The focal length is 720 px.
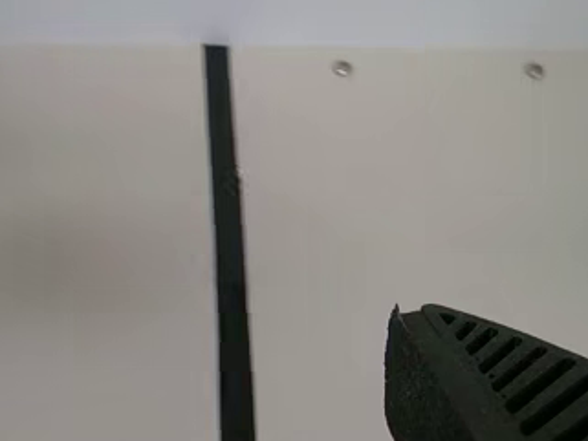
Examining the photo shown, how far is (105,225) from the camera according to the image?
0.433 metres

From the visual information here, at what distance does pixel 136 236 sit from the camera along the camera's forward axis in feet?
1.419

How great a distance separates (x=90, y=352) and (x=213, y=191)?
5.14 inches

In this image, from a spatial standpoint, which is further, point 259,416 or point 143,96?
point 143,96

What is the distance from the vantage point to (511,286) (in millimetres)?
457

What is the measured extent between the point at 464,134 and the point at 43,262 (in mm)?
292

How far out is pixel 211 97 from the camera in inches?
19.58

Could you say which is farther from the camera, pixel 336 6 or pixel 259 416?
pixel 336 6

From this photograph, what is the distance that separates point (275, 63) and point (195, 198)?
128mm

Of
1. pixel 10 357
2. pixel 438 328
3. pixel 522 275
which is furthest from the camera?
pixel 522 275

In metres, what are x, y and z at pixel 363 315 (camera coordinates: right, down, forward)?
(0.040, 0.056, 0.429)

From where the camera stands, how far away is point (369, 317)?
42.9 cm

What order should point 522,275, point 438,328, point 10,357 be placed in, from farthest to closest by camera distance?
point 522,275 > point 10,357 > point 438,328

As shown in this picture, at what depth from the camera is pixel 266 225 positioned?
0.451 m

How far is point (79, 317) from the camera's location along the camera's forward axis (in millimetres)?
399

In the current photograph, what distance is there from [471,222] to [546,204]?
0.055 m

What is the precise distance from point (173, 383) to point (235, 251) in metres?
0.092

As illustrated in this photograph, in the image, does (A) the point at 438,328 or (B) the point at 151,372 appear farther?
(B) the point at 151,372

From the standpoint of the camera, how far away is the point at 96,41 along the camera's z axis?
506mm

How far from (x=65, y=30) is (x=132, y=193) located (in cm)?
13.6

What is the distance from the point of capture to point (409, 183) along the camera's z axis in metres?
0.485

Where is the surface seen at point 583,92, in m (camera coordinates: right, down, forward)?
(0.203, -0.090, 0.551)

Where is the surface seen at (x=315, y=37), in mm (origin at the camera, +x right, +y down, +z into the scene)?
(14, -129, 530)
